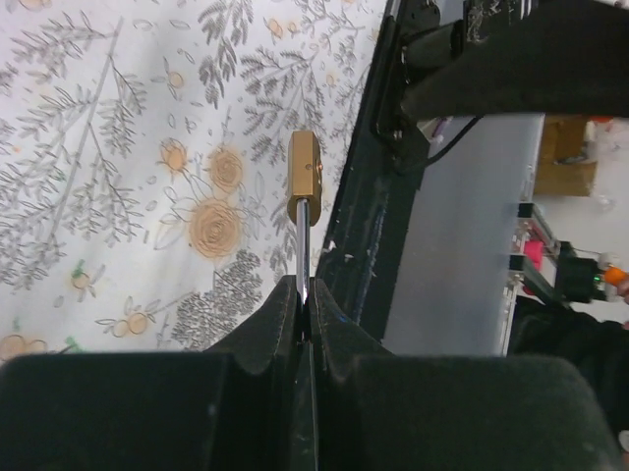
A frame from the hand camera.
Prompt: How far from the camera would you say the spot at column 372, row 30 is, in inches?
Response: approximately 14.9 inches

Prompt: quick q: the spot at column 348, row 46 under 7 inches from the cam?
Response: no

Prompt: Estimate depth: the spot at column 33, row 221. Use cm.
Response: approximately 19.0 centimetres

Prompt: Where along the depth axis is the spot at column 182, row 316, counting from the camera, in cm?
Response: approximately 25.0 centimetres

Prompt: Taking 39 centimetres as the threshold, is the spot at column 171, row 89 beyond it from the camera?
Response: no

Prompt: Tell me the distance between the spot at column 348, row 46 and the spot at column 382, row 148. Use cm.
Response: approximately 10.4 centimetres

